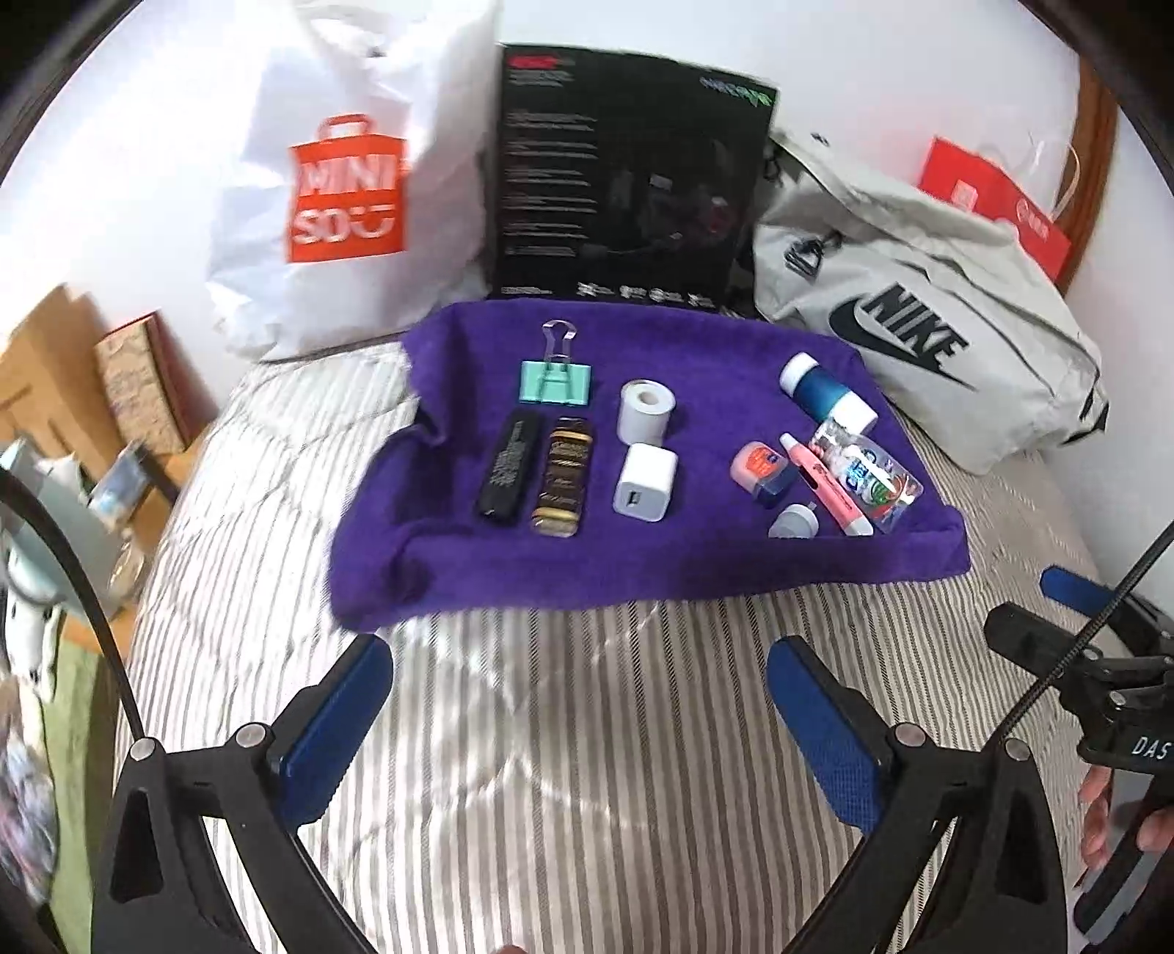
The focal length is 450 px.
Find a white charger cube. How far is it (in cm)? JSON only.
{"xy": [650, 468], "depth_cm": 22.5}
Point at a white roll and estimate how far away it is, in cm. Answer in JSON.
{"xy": [646, 402], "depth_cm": 25.7}
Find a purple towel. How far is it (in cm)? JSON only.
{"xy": [409, 551], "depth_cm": 18.0}
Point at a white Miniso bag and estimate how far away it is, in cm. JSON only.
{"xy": [348, 227], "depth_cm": 21.9}
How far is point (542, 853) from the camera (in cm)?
14.3
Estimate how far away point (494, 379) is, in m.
0.291
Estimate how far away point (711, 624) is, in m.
0.211
